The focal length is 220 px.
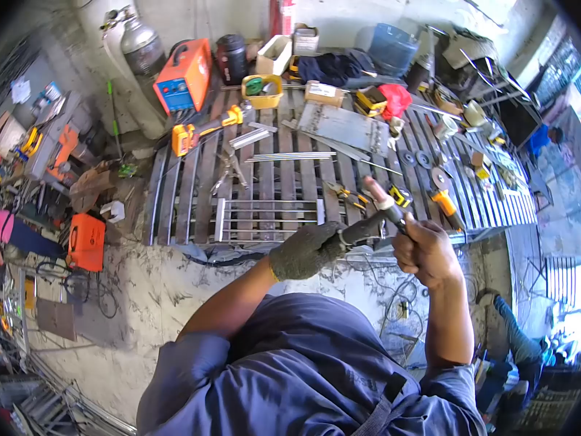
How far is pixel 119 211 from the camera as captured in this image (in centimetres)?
141.5

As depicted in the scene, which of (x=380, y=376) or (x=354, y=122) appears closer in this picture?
(x=380, y=376)

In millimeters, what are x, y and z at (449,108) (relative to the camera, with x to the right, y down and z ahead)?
(988, -682, 998)

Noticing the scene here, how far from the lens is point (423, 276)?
0.307 meters

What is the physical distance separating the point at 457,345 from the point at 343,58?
3.929ft

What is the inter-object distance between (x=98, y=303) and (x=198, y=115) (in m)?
1.883

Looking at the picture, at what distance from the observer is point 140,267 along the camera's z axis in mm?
1487

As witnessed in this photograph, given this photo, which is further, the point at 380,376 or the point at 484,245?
the point at 484,245

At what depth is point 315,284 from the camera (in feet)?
5.037

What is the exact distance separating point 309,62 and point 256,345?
1153 millimetres

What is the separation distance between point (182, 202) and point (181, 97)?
462mm

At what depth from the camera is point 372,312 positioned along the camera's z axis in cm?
149.2

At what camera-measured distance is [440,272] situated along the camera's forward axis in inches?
10.51

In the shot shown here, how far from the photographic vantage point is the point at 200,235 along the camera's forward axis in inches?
28.51

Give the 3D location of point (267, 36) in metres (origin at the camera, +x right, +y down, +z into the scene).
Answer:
(-0.118, -0.975, 0.899)

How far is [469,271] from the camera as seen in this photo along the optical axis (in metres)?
1.623

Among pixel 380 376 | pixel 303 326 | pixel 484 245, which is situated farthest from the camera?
pixel 484 245

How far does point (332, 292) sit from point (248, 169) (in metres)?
1.123

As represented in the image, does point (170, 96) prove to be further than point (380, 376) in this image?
Yes

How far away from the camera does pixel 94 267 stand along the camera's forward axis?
136.4 cm

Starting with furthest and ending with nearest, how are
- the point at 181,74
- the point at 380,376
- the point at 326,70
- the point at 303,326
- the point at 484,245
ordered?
the point at 484,245, the point at 326,70, the point at 181,74, the point at 303,326, the point at 380,376

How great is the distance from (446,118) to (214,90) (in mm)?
1188

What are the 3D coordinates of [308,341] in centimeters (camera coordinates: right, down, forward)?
(3.1, 20.8, 33.4)
